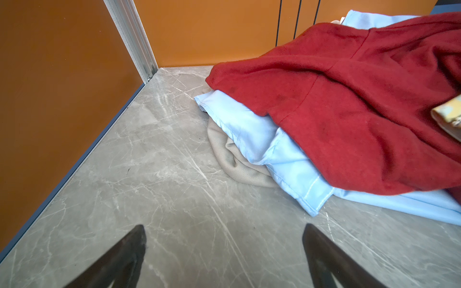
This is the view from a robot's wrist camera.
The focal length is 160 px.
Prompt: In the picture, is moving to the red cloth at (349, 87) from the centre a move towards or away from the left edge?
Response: Away from.

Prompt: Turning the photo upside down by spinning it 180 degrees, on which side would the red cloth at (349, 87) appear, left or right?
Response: Left.

